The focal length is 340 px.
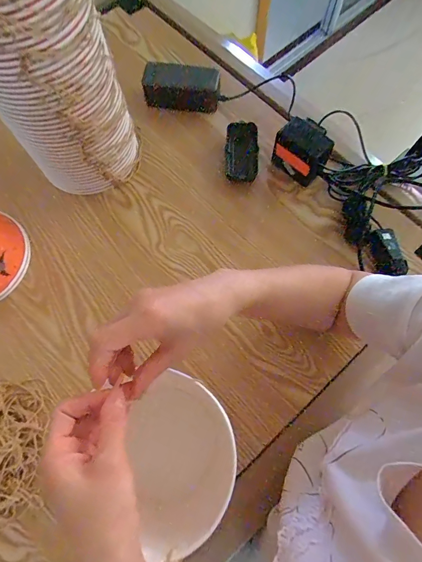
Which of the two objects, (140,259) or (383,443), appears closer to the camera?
(383,443)

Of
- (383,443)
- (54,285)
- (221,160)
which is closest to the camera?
(383,443)

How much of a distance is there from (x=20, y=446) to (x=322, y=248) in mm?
492

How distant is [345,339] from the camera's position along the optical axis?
0.441 meters

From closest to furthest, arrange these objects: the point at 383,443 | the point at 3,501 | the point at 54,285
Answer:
the point at 383,443
the point at 3,501
the point at 54,285

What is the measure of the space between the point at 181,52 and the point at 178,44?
0.015 meters

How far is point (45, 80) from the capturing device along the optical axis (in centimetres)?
35.5

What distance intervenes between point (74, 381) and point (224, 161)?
408mm

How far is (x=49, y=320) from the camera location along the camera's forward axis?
48.4cm

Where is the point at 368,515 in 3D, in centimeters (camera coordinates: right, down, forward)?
(12.5, 18.6, 26.6)

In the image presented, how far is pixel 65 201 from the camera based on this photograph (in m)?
0.559

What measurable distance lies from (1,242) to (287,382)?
435 millimetres

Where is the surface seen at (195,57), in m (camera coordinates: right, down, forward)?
(-0.031, -0.448, 0.675)

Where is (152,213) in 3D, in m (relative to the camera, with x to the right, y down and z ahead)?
(-0.095, -0.109, 0.544)

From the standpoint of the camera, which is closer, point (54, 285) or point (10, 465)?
point (10, 465)

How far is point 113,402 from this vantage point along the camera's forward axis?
0.266m

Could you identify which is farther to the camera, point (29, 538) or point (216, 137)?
point (216, 137)

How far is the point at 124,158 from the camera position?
1.741 ft

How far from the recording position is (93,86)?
1.305ft

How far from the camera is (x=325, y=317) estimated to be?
44.1cm

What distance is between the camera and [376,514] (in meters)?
0.262

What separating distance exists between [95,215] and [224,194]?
212 mm

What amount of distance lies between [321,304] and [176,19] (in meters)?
0.756
